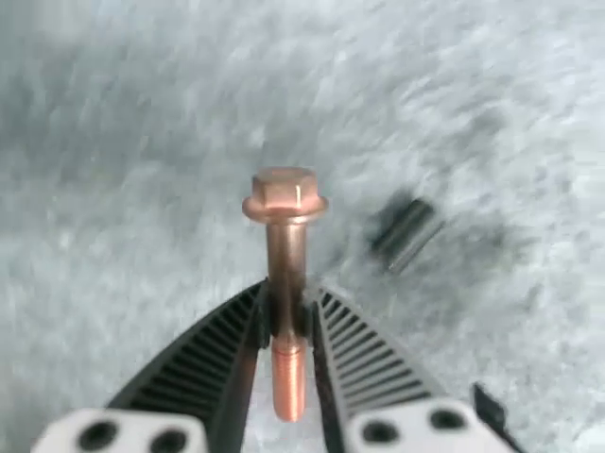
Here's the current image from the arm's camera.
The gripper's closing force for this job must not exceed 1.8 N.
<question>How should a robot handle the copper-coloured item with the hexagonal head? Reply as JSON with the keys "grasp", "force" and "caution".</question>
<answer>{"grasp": "hold it by the shank, below the flanged head", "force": "firm but moderate", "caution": "avoid letting it twist or slip between the fingers"}</answer>
<question>distance the surface at (430,126) and the bolt seen at (285,203)
(Unit: cm)</question>
<answer>12.9cm</answer>
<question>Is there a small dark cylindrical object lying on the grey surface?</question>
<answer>Yes, there is.</answer>
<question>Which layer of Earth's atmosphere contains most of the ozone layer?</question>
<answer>The stratosphere</answer>
<question>Find the distance between the bolt seen at (285,203) and the camera. (Unit: cm)</question>
<answer>10.1cm</answer>
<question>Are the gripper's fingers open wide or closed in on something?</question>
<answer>Closed in on something</answer>
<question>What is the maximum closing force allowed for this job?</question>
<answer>1.8 N</answer>
